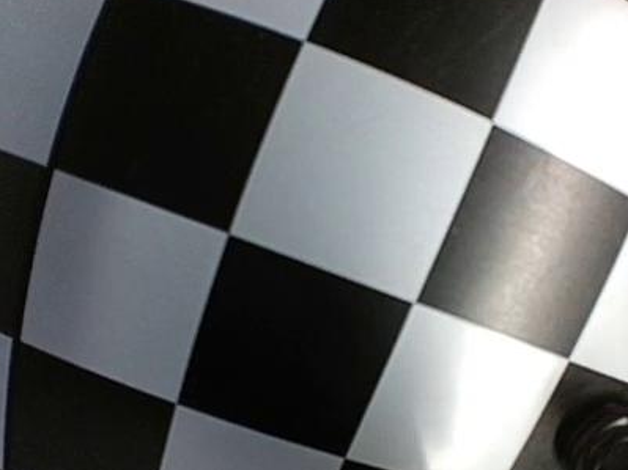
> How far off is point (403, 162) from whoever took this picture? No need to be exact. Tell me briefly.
Estimated at 3 inches.
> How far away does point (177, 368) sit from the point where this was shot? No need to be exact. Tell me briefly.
That's 3 inches.
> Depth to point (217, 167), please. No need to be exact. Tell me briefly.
3 inches, roughly.
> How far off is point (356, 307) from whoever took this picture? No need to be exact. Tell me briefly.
3 inches or so.
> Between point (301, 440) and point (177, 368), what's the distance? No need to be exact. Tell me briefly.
That's roughly 1 inch.
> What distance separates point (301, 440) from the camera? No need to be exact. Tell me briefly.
It's 3 inches away.
